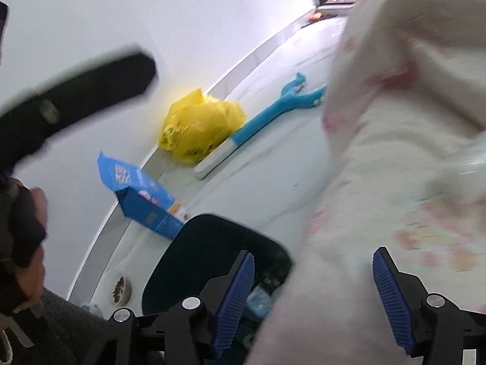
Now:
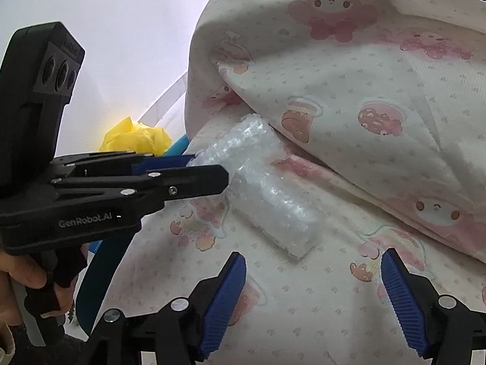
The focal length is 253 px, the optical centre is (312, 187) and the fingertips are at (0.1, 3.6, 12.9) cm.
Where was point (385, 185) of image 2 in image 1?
out of view
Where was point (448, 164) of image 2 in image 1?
out of view
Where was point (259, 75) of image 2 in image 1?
[473, 67]
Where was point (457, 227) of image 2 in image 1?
out of view
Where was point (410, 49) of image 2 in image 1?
out of view
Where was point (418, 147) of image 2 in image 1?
out of view
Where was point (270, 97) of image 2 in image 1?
out of view
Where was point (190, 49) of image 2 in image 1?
[377, 14]
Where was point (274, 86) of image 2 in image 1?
out of view
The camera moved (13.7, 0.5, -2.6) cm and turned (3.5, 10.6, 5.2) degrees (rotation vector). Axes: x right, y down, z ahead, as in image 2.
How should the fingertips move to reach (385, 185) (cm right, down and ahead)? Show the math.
Same point in image 1: out of view, so can't triangulate
Depth ≈ 14.8 cm
Right of the camera = (x − centre x) × depth / focal length = (385 − 312) × 14.8 / 253 = 4.3 cm
Down from the camera = (y − centre y) × depth / focal length = (185 − 187) × 14.8 / 253 = -0.1 cm
From the fingertips = (right, down, depth) − fingertips = (4.3, -0.1, 14.8) − (0.1, 3.6, 12.9) = (4.2, -3.7, 1.9) cm
Between the fingers? no
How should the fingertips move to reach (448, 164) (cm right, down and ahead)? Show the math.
Same point in image 1: out of view, so can't triangulate
Depth ≈ 11.7 cm
Right of the camera ≈ 7.0 cm
Down from the camera ≈ -1.2 cm
From the fingertips = (right, down, depth) − fingertips = (7.0, -1.2, 11.7) − (0.1, 3.6, 12.9) = (6.9, -4.8, -1.2) cm
Between the fingers? no
